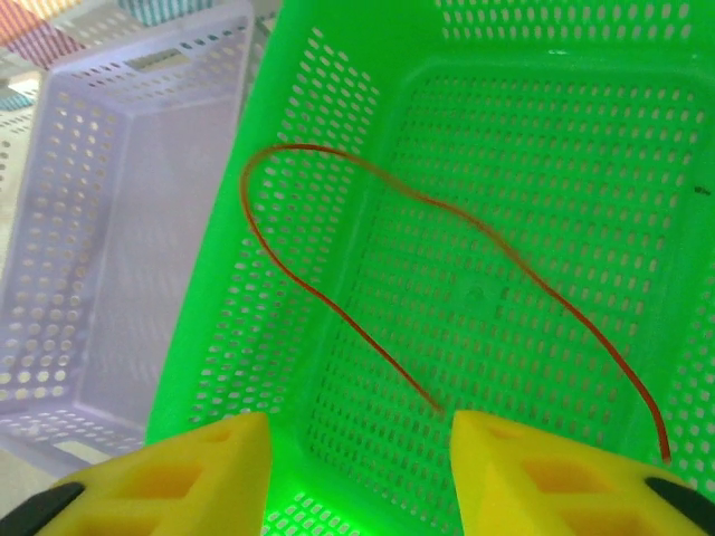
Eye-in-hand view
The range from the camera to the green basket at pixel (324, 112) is 273 mm.
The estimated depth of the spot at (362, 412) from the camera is 287 mm.
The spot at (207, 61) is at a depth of 355 mm.
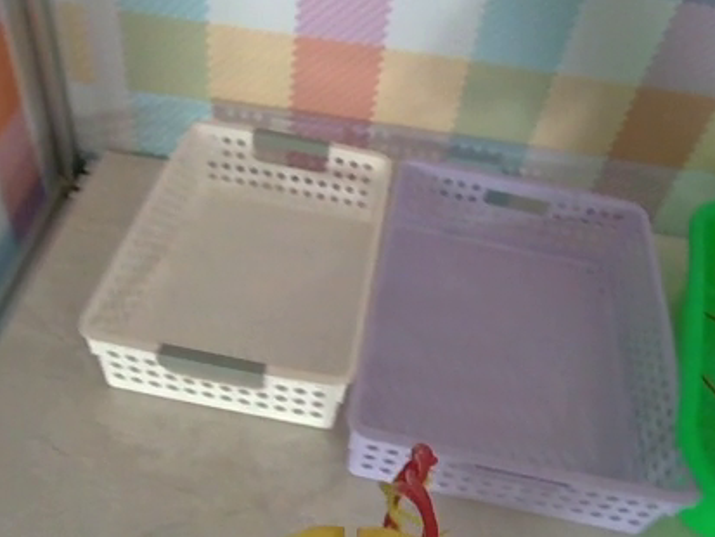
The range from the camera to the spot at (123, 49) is 699 mm.
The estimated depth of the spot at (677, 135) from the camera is 737 mm.
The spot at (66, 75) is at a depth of 722 mm.
